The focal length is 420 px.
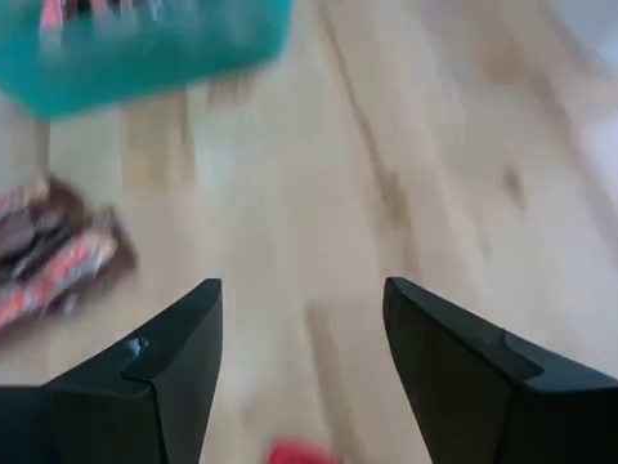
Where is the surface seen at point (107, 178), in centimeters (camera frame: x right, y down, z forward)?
(-11.7, -3.1, 23.4)

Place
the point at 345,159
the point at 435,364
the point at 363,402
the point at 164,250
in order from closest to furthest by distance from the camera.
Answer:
the point at 435,364
the point at 363,402
the point at 164,250
the point at 345,159

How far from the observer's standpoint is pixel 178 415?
0.07 metres

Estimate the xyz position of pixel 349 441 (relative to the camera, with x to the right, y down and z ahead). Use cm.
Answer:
(1.8, 9.4, 19.1)

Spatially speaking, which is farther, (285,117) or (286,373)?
(285,117)

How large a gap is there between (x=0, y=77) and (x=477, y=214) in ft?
0.85

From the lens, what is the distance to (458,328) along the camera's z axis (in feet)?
0.26

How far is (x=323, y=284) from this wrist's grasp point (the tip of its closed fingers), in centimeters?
10.7

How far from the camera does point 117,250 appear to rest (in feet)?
0.67

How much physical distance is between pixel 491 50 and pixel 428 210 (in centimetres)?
12.2

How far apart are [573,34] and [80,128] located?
31.0 cm

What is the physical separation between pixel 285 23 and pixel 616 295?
22.6 cm

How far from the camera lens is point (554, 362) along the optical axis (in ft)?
0.22

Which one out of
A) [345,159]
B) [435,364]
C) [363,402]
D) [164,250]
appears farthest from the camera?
[345,159]

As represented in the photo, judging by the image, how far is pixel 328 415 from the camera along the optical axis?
19.4 cm

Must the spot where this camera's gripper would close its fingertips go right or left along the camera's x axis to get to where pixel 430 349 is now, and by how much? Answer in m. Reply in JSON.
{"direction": "right", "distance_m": 0.022}

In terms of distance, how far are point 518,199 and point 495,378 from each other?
0.640 feet

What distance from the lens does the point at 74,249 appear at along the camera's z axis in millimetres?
197

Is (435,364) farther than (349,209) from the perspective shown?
No

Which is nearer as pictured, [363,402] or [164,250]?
[363,402]

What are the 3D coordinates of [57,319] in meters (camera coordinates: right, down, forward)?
(-0.129, 0.044, 0.204)

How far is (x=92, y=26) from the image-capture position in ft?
0.63

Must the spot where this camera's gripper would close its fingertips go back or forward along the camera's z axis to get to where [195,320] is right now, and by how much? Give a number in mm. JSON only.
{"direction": "back", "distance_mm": 32}

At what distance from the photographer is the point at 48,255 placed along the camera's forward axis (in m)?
0.20

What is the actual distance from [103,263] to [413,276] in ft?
0.51

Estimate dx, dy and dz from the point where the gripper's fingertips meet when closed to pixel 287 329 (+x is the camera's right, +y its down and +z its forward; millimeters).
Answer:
(-12, 30, 98)

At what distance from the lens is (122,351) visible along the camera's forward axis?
0.213 feet
